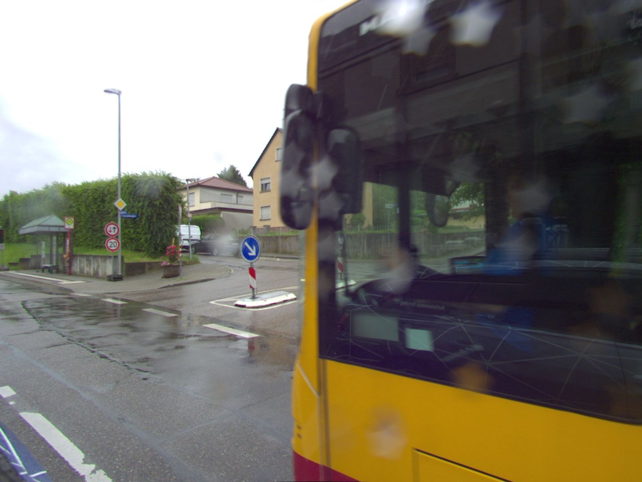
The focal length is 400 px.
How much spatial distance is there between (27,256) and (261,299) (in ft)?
89.9

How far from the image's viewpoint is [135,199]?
789 inches

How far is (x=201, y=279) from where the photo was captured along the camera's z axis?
1532 cm

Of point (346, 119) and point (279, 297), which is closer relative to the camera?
point (346, 119)

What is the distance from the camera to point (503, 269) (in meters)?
14.9

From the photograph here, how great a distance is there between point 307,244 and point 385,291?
47.0 feet

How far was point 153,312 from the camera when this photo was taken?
19454mm

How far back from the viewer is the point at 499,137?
5.97m

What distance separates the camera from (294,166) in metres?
36.7

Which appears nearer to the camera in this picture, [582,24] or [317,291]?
[582,24]

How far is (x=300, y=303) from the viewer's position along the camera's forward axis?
965 cm

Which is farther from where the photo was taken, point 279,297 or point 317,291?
point 317,291

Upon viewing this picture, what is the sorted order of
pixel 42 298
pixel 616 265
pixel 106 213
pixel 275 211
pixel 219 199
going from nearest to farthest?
1. pixel 616 265
2. pixel 42 298
3. pixel 106 213
4. pixel 275 211
5. pixel 219 199

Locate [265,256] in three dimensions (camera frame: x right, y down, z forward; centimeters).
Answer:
(-136, 37, 991)

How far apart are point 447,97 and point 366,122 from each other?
0.37 meters

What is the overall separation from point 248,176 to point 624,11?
41.1 m

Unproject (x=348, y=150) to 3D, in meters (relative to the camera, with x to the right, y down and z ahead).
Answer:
(0.10, -0.32, 1.46)

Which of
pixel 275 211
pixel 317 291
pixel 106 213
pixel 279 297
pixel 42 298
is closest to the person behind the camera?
pixel 279 297

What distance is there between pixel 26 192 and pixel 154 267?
2128 cm

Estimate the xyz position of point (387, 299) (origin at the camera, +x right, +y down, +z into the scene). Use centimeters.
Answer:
(162, 137, 974)

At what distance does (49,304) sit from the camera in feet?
35.4

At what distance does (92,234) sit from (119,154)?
33.0 feet

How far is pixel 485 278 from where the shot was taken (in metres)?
12.4
